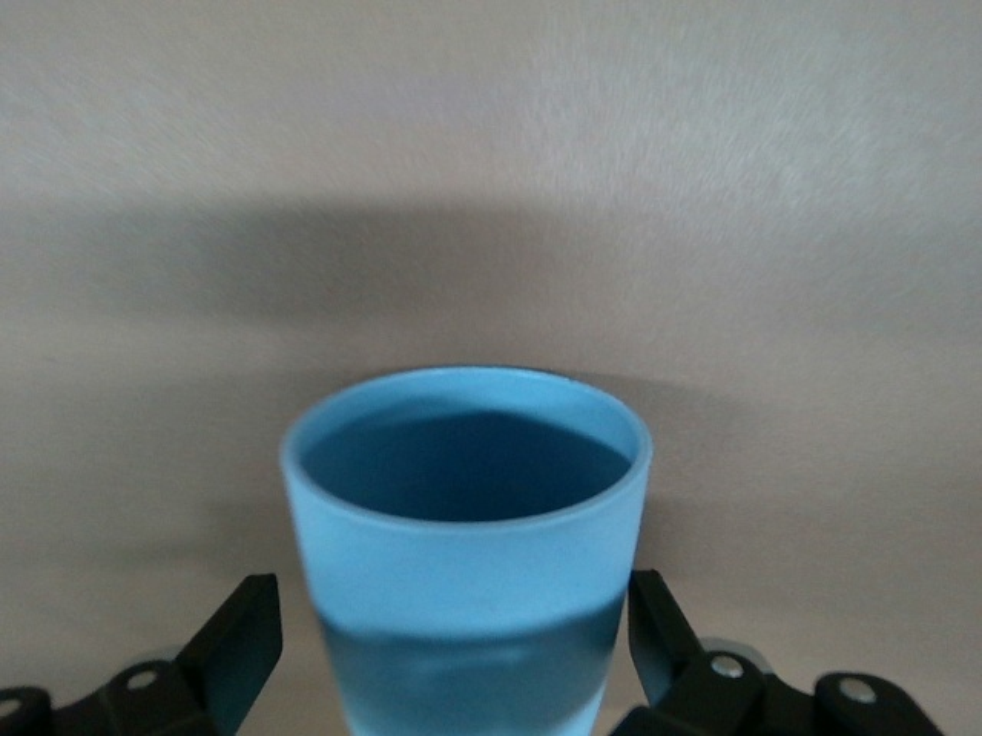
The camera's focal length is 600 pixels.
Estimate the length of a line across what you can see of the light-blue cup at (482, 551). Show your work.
Physical size: about 7.0 cm
Endpoints: (299, 551), (632, 551)
Size in pixels = 632 - 299 = 333 px
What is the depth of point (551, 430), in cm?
16.2
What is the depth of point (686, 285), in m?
0.151
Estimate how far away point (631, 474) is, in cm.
12.2
